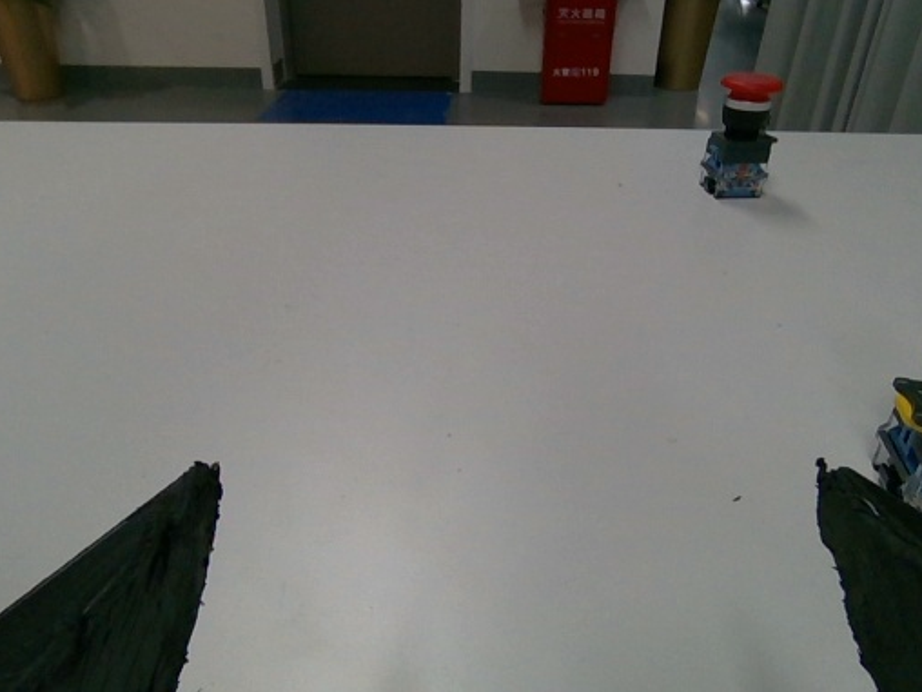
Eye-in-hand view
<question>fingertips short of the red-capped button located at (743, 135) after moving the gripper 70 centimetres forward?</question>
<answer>no</answer>
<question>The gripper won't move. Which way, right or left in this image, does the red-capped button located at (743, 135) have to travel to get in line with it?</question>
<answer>left</answer>
